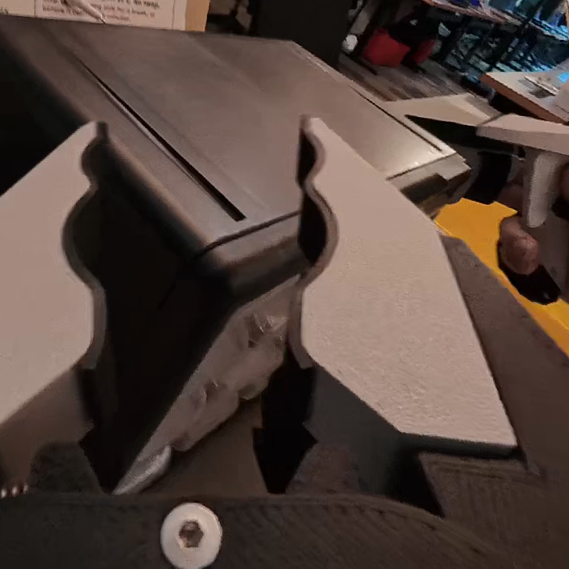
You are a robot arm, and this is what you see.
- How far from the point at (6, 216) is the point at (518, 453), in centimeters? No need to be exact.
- approx. 9 cm
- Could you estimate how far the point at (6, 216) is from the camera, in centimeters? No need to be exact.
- approx. 9 cm
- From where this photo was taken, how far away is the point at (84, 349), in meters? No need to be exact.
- approx. 0.07 m
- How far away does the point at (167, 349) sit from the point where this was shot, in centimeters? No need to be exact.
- approx. 17 cm
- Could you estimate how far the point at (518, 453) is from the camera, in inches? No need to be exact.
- approx. 3 in
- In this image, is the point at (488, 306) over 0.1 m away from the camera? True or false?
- false
